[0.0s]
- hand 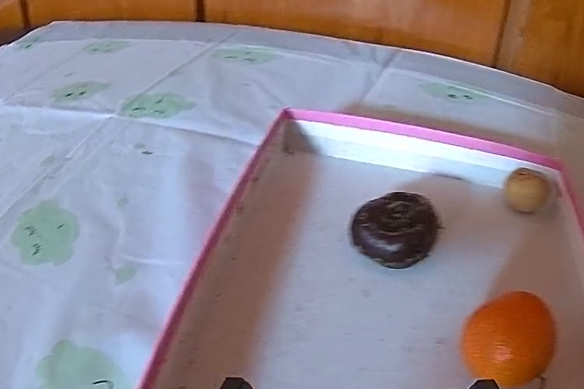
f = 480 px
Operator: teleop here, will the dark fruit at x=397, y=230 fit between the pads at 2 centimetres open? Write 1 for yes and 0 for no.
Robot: 0
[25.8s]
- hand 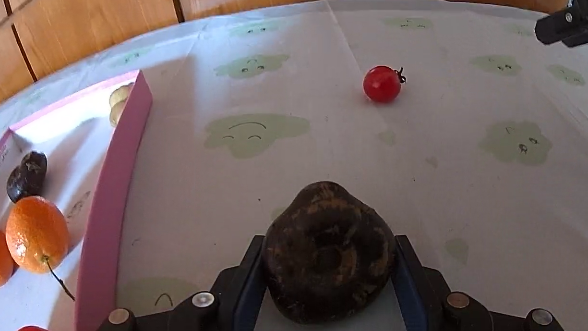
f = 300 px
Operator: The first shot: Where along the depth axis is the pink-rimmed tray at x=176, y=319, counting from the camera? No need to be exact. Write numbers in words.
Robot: Seventeen centimetres.
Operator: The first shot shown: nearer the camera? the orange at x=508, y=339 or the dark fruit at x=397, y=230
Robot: The orange.
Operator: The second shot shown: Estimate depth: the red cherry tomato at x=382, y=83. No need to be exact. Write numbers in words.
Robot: Nineteen centimetres.
